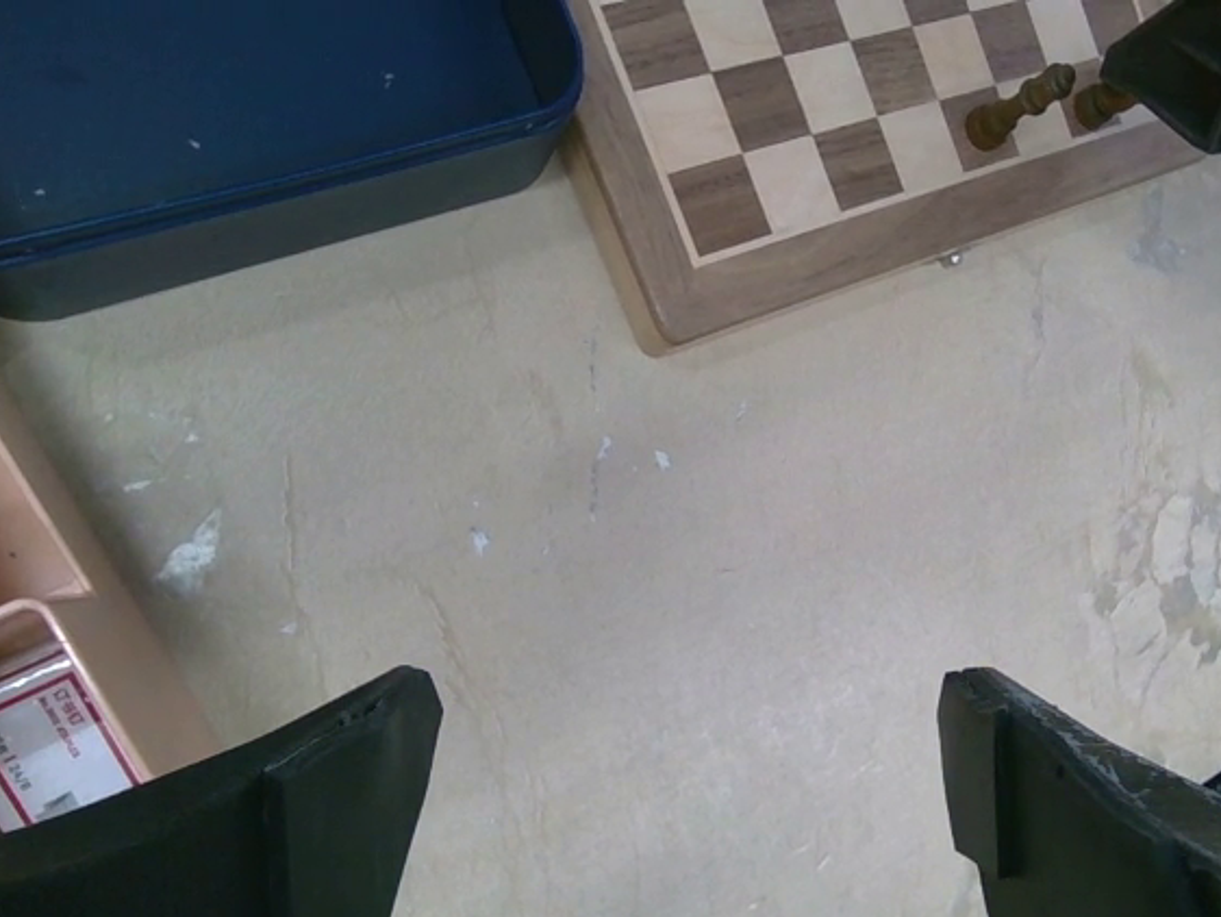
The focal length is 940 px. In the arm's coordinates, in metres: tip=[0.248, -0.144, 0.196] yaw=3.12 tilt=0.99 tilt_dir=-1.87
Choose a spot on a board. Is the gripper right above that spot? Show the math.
Board: at (789, 174)
Spot straight below the gripper: (510, 652)
Offset right in the image ≈ 0.089 m
Offset up in the image ≈ 0.172 m
Image right, in the arm's axes = (cos(yaw), sin(yaw)) = (cos(3.12), sin(3.12)) = (-1.000, 0.022)
Image up, in the arm's axes = (-sin(yaw), cos(yaw)) = (-0.022, -1.000)
Move = offset right × image right + offset up × image up = 0.089 × (-1.000, 0.022) + 0.172 × (-0.022, -1.000) = (-0.093, -0.170) m
New position = tip + move = (0.248, -0.144) + (-0.093, -0.170) = (0.155, -0.314) m
Length of the move = √((-0.093)² + (-0.170)²) = 0.194 m
Lined up (within 0.02 m)? 0.194 ≥ 0.02, so no
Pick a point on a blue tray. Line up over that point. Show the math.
Blue tray: at (92, 153)
Spot straight below the gripper: (510, 652)
Offset right in the image ≈ -0.128 m
Offset up in the image ≈ 0.146 m
Image right, in the arm's axes = (cos(yaw), sin(yaw)) = (cos(3.12), sin(3.12)) = (-1.000, 0.022)
Image up, in the arm's axes = (-sin(yaw), cos(yaw)) = (-0.022, -1.000)
Move = offset right × image right + offset up × image up = -0.128 × (-1.000, 0.022) + 0.146 × (-0.022, -1.000) = (0.125, -0.149) m
New position = tip + move = (0.248, -0.144) + (0.125, -0.149) = (0.373, -0.293) m
Length of the move = √(0.125² + (-0.149)²) = 0.194 m
Already lined up (within 0.02 m)? 0.194 ≥ 0.02, so no
